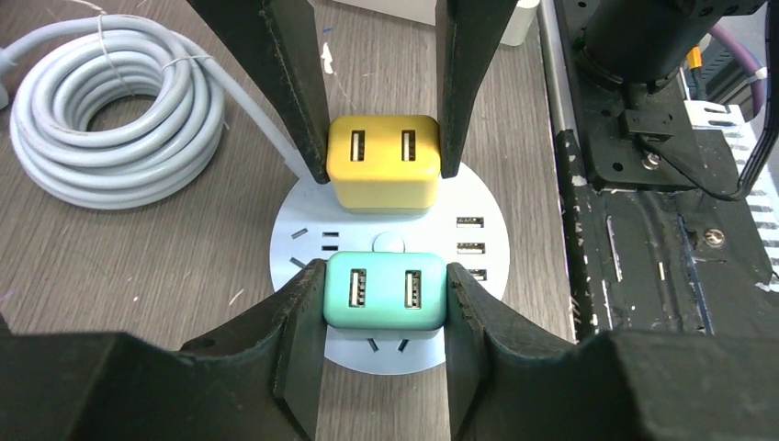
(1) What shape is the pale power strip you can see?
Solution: It is round, like a disc.
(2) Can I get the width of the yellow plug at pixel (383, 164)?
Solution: roughly 3.9 cm
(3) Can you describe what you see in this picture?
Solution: I see a teal block between my gripper's fingers and a yellow block between another pair of black fingers, above a round pale power strip, with a coiled light-grey cable to the left and black equipment to the right.
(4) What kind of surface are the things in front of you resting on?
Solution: They are on a grey-brown surface with a wood-grain look.
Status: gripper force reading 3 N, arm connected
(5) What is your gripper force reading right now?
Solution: My gripper force reading is 3 N.
